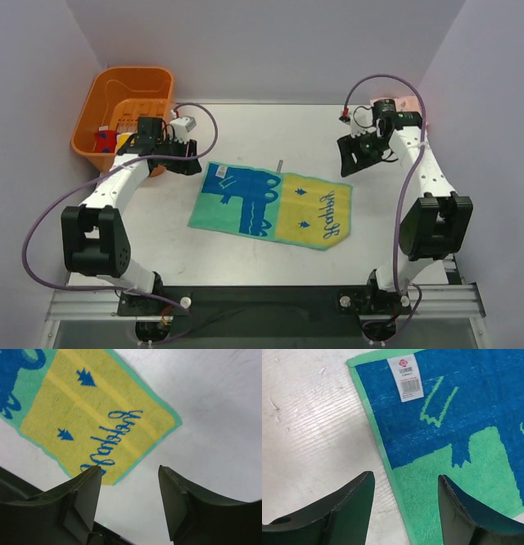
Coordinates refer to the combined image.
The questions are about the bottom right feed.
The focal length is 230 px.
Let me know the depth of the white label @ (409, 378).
Around 26.0 cm.
